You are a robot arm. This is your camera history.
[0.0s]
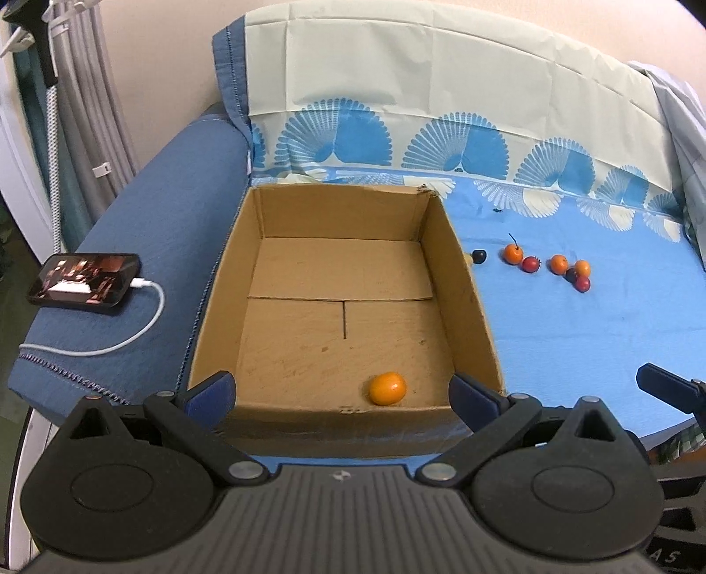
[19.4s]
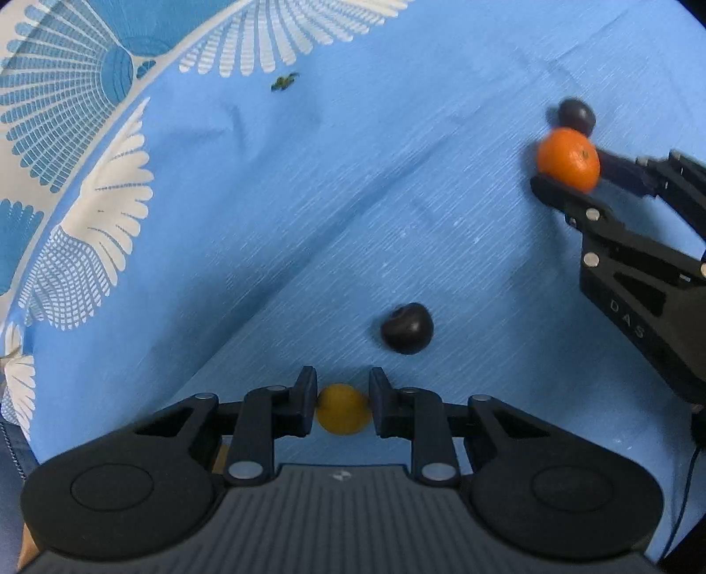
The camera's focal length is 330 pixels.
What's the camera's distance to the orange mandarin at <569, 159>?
Around 13.0 cm.
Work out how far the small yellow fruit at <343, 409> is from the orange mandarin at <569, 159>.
Around 17.3 cm.
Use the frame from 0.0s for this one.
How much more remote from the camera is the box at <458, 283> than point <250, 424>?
Around 11.1 cm.
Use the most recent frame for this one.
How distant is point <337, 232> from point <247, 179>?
Around 6.8 cm.
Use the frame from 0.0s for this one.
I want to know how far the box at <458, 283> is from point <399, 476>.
Around 34.9 cm.
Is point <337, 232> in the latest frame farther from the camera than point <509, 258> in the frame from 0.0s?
No.
